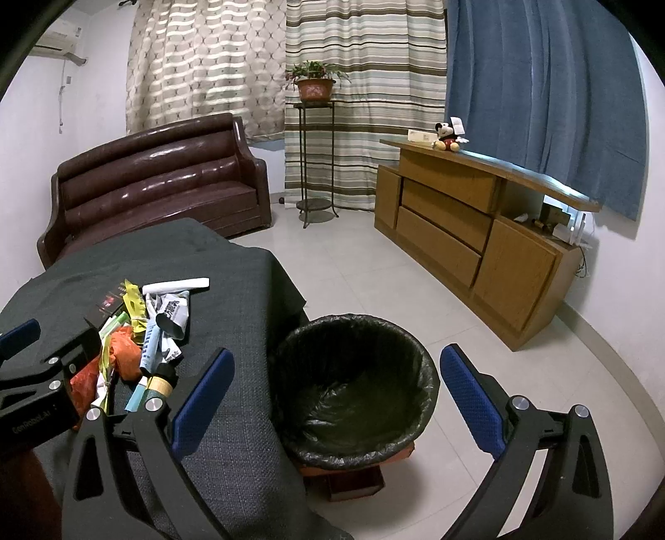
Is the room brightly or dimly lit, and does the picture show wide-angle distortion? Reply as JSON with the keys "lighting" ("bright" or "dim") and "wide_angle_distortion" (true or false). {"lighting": "bright", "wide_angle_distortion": true}
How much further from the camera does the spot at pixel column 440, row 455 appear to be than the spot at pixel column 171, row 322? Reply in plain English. The spot at pixel column 440, row 455 is farther by 0.36 m.
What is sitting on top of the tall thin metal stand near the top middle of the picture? It is a potted plant with green leaves.
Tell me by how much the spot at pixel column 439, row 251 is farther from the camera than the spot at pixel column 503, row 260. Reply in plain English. By about 0.38 m.
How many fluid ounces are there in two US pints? There are 32 US fluid ounces in two US pints.
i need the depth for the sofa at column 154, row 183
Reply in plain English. 1.53 m or so.
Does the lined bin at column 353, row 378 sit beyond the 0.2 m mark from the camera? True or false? True
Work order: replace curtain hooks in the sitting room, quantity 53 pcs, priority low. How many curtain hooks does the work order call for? The work order calls for 53 curtain hooks.
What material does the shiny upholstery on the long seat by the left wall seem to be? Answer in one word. Leather
